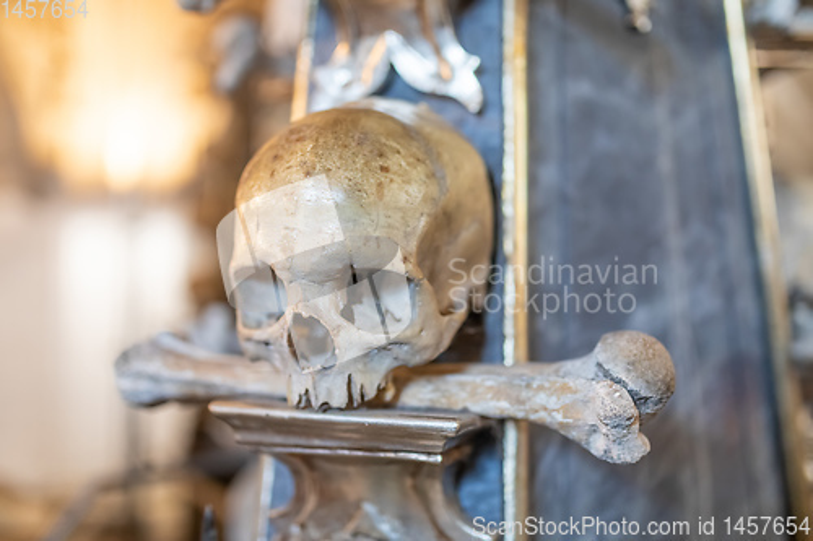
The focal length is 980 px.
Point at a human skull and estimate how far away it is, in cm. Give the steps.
Position in the image: (358, 246)
Endpoints: (290, 402), (423, 106)
Size in the image = sqrt((423 - 290)^2 + (402 - 106)^2) = 325 px
Real size: about 18.1 cm
Depth = focal length * real size / size in the image = 980 * 18.1 / 325 = 54.6 cm
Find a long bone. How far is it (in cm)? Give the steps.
Position in the image: (486, 390)
Endpoints: (116, 366), (667, 395)
Size in the image = sqrt((667 - 116)^2 + (395 - 366)^2) = 552 px
Real size: about 31.8 cm
Depth = focal length * real size / size in the image = 980 * 31.8 / 552 = 56.5 cm
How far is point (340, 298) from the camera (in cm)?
54.2
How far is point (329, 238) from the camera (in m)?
0.519
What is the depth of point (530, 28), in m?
0.733
